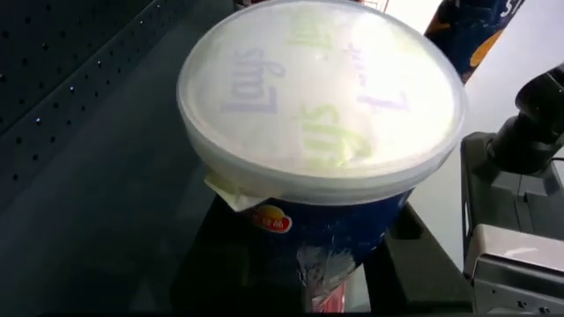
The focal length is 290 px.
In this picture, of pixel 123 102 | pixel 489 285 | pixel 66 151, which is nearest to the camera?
pixel 66 151

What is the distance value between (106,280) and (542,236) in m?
0.55

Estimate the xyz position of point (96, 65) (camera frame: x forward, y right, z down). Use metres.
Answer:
(0.346, -0.223, -0.120)

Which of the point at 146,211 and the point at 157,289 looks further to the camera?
the point at 146,211

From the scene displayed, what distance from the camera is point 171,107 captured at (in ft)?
1.15

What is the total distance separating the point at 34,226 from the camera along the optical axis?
0.25 meters

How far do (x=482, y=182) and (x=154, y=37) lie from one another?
0.57 meters

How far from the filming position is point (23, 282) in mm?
223

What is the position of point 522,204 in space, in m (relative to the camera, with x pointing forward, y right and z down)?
(0.454, 0.375, 0.061)

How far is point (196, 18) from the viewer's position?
0.48 metres

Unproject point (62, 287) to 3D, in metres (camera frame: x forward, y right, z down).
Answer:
(0.223, -0.169, 0.093)

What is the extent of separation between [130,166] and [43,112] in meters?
0.10

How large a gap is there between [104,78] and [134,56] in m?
0.06

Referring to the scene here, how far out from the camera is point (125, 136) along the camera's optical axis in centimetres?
31.8

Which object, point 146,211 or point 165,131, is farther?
point 165,131

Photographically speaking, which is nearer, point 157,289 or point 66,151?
point 157,289

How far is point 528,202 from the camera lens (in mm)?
455

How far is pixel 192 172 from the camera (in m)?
0.29

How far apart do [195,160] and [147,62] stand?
19.8 cm

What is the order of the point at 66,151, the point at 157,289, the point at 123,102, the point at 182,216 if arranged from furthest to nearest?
the point at 123,102 → the point at 66,151 → the point at 182,216 → the point at 157,289

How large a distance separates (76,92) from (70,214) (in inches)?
5.81

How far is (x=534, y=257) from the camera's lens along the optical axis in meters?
0.40

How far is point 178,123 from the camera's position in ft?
1.09
